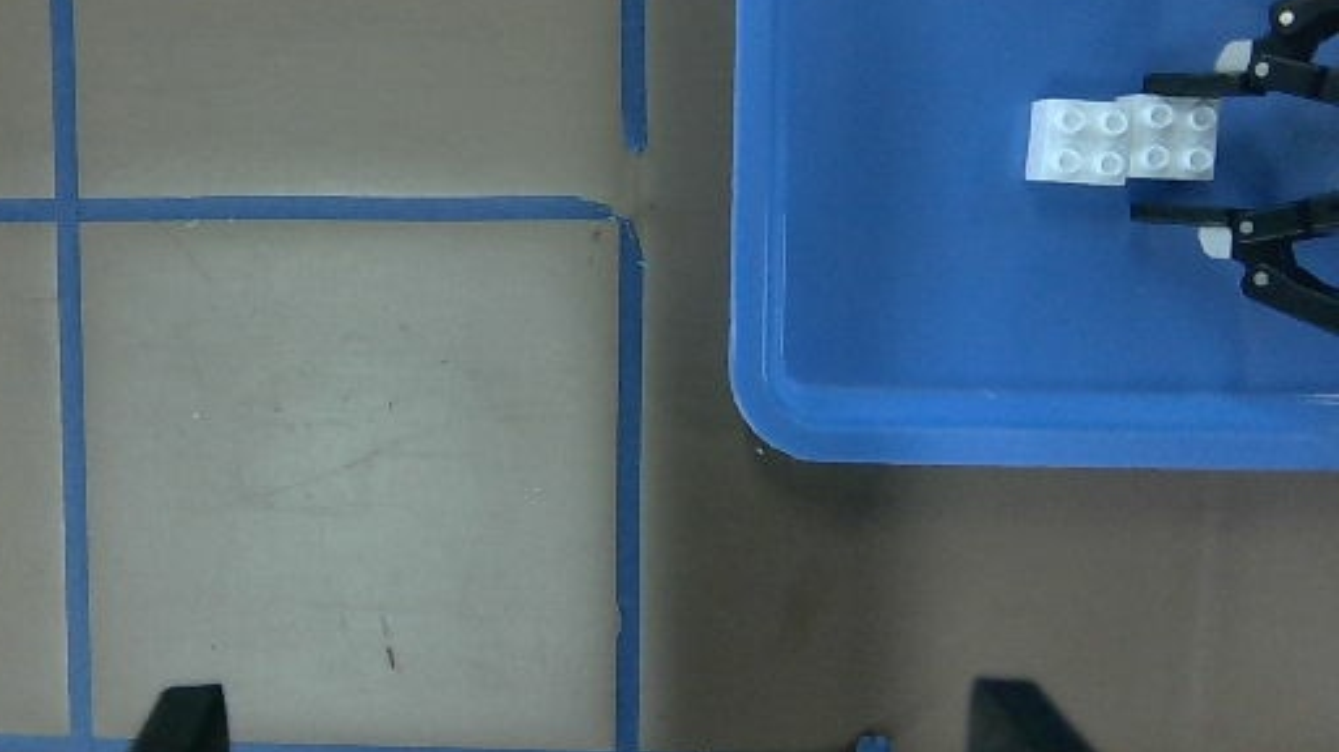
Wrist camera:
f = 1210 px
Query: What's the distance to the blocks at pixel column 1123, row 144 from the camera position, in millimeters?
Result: Its depth is about 472 millimeters.
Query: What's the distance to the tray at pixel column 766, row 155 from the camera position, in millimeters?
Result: Its depth is about 471 millimeters.
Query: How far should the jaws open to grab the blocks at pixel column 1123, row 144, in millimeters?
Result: Close to 33 millimeters.
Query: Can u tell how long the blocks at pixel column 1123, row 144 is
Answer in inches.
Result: 2.7 inches, roughly.
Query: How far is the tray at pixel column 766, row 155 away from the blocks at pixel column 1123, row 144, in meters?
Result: Somewhere around 0.140 meters.
